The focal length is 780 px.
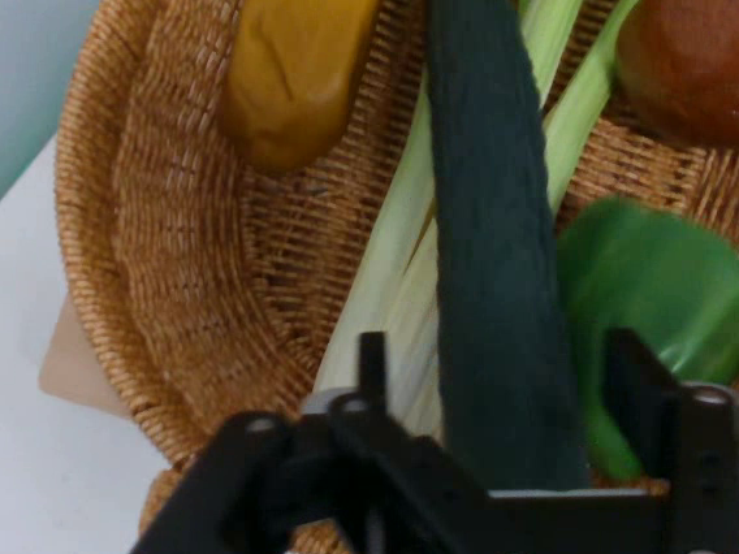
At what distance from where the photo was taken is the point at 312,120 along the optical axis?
294mm

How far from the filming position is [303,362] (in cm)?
32.6

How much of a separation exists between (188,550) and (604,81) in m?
0.267

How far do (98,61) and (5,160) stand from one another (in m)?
0.110

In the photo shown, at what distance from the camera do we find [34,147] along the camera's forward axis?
1.250ft

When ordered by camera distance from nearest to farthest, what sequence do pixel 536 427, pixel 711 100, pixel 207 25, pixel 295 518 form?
pixel 295 518 < pixel 536 427 < pixel 711 100 < pixel 207 25

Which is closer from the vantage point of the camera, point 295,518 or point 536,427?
point 295,518

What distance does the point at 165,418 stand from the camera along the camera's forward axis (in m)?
0.280

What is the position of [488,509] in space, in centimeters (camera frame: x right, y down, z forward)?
(1.6, 3.1, 10.6)

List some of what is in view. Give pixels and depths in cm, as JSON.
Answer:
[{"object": "green pepper", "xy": [662, 308], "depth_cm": 24.6}, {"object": "brown mushroom", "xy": [716, 55], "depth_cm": 26.9}, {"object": "cucumber", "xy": [493, 268], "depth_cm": 21.4}]

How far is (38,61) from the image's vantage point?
366 millimetres

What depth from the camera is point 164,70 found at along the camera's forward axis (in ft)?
1.041

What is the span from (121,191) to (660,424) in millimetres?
224

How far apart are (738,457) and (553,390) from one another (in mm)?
82

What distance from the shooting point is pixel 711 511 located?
10.5 cm

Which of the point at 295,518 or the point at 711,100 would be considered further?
the point at 711,100

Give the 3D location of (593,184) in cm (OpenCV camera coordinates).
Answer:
(9.2, -3.8, 32.4)

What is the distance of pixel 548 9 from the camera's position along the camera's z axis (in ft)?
1.018
